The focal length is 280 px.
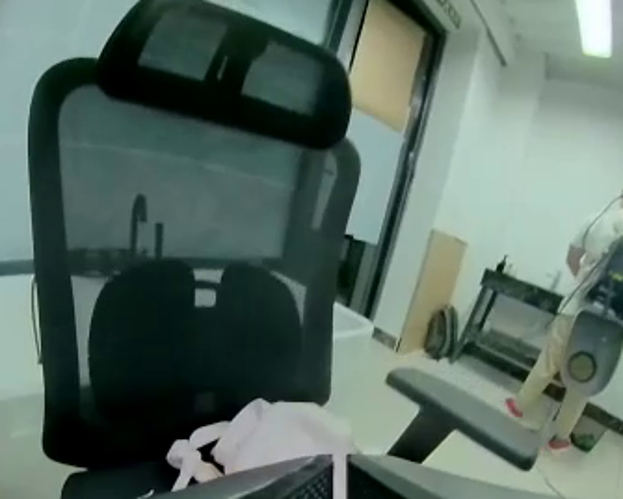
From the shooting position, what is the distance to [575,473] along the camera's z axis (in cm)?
79.7

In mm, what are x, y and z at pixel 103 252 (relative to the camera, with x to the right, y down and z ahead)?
(-265, -9, 326)

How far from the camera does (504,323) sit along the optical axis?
6.648 feet

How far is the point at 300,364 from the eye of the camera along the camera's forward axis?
466 millimetres

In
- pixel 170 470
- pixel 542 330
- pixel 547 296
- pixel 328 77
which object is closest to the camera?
pixel 170 470

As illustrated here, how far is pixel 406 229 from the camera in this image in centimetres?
212.2

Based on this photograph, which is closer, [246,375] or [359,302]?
[246,375]

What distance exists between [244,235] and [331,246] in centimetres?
16.3

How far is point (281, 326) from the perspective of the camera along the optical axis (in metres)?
0.45

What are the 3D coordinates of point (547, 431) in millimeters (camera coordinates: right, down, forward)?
(1493, 1057, 1145)

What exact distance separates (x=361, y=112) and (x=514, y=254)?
1.70 meters

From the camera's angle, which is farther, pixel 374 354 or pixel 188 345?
pixel 374 354

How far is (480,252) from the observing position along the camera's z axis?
223.5 centimetres

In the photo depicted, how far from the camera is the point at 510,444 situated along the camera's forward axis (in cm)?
23.3

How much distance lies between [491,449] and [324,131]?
0.53m

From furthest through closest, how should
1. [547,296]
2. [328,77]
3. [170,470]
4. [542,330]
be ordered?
[542,330] → [547,296] → [328,77] → [170,470]

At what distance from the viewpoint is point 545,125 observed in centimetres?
199.5

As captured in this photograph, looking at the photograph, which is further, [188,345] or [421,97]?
[421,97]

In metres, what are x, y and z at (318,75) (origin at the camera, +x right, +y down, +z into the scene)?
(0.007, -0.280, 0.440)

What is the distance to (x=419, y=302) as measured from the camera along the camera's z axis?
205.1cm

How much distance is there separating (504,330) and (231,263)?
8.115 feet

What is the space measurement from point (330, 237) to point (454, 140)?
1874mm

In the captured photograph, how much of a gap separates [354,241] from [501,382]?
166.2 cm
